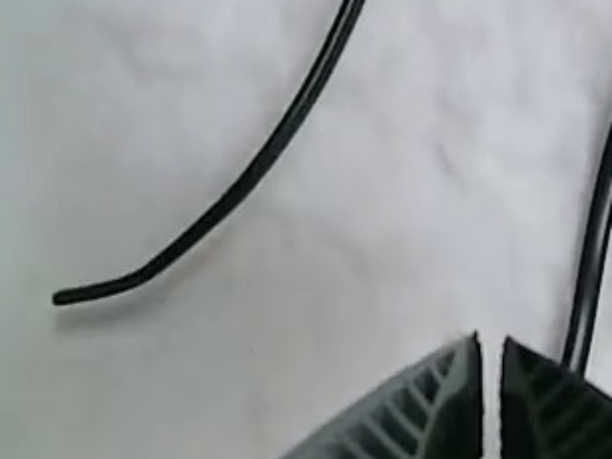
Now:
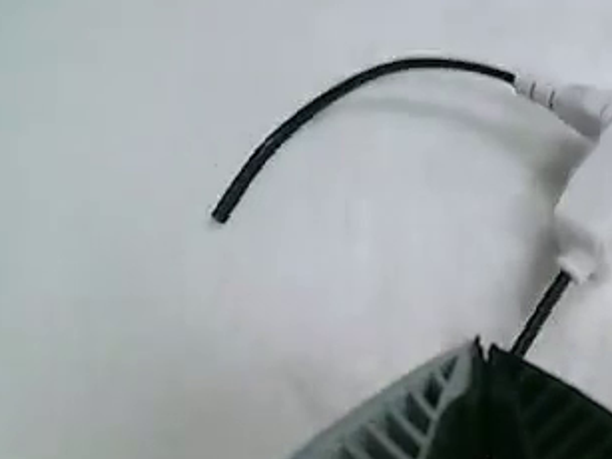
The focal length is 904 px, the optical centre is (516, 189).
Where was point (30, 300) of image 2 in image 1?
out of view
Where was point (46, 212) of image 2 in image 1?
out of view
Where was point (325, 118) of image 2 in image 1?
out of view
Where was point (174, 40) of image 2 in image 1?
out of view
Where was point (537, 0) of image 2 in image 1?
out of view
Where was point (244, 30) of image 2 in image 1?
out of view
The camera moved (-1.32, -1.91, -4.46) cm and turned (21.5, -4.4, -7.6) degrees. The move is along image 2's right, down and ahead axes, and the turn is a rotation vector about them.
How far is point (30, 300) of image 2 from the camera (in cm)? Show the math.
In image 1: out of view, so can't triangulate
Depth by eye: about 26.7 cm
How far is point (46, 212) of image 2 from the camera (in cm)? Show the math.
In image 1: out of view, so can't triangulate
Depth by eye: about 28.0 cm
